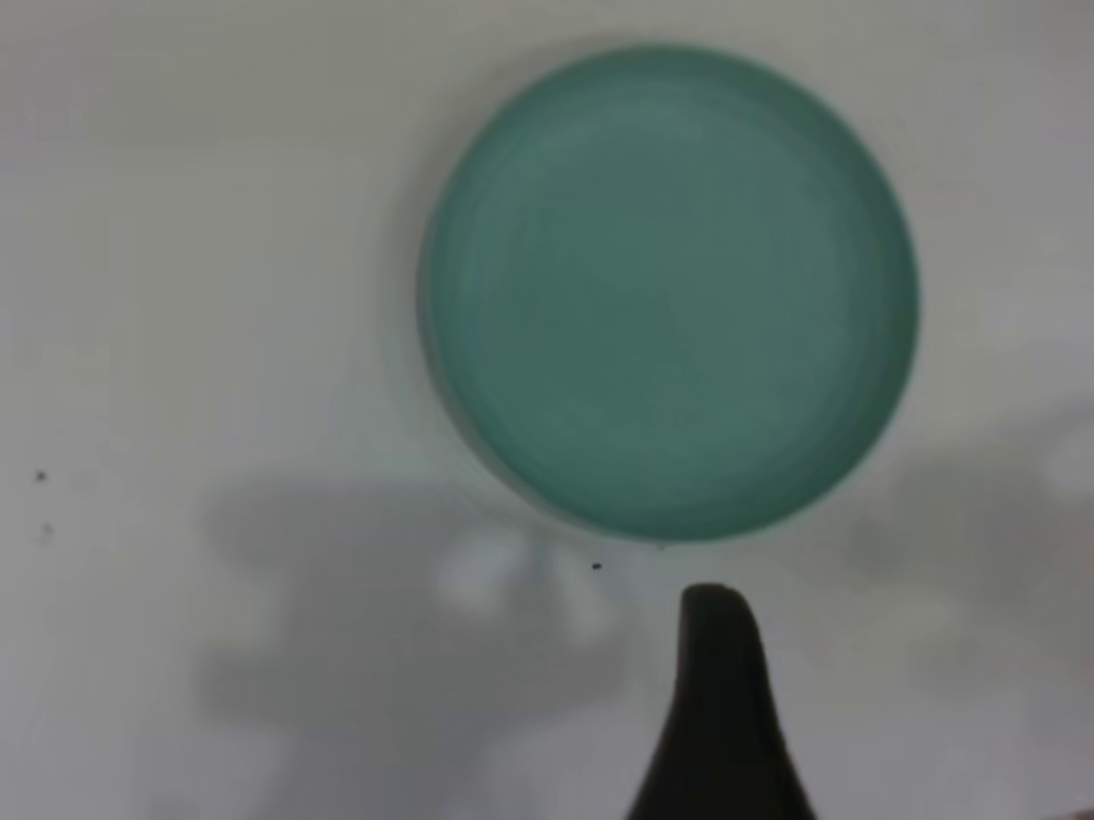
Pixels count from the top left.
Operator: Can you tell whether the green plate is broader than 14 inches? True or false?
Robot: False
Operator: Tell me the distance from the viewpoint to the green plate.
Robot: 17.1 inches
